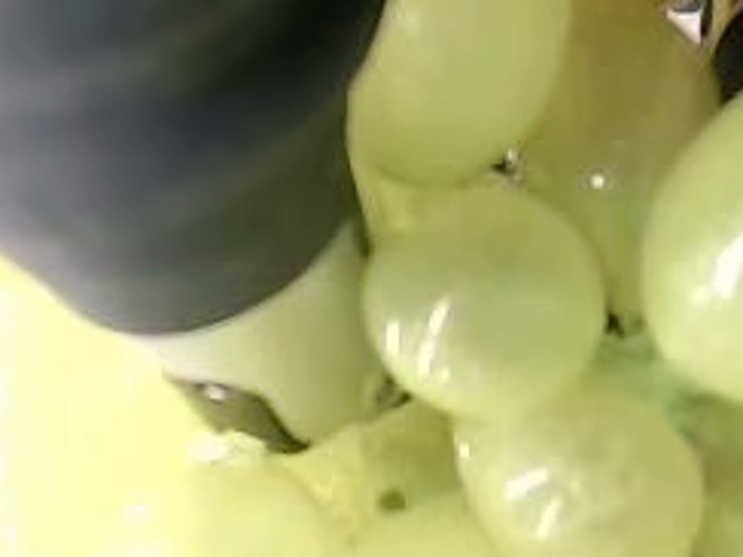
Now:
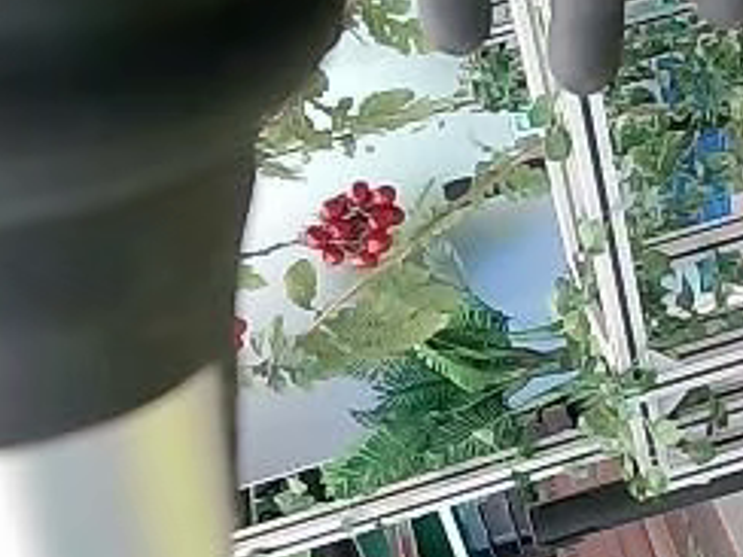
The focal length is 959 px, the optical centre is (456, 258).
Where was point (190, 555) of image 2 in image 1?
moved
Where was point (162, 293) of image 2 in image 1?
on the gripper
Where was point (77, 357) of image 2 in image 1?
on the gripper
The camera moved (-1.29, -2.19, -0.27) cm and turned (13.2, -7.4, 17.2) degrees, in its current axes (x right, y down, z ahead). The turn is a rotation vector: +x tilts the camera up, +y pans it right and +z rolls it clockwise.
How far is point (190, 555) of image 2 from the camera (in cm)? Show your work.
Same point in image 1: it moved, so can't triangulate
Depth ≈ 7.6 cm
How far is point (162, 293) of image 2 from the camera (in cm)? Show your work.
Same point in image 1: it moves with the camera, so can't triangulate
Depth ≈ 6.4 cm
